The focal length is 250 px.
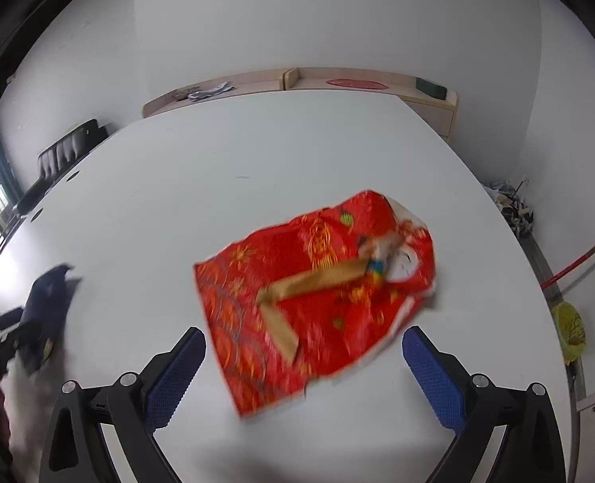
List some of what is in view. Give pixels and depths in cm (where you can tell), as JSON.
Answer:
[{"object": "low wooden cabinet", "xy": [313, 84], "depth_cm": 101.1}, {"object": "black chair", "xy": [65, 150]}, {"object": "yellow bag", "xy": [570, 329]}]

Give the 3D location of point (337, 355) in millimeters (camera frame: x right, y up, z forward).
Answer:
(25, -72, 143)

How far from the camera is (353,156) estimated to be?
0.350m

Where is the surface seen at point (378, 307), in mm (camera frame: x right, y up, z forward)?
(56, -45, 158)

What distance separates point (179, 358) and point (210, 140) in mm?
468

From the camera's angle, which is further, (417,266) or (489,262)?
(489,262)

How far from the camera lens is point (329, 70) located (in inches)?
43.94

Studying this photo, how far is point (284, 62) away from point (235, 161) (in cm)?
119.2

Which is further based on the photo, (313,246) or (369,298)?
(313,246)

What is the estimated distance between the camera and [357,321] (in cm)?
15.5

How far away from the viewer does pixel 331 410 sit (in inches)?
4.73

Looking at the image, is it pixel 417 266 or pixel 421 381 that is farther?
pixel 417 266

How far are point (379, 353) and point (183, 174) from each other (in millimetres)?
360

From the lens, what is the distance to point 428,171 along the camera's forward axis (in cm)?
31.8

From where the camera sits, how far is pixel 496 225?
0.755 feet

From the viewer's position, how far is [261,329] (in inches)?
6.13

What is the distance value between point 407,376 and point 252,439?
0.346ft

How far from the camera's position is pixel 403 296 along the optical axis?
0.161 meters
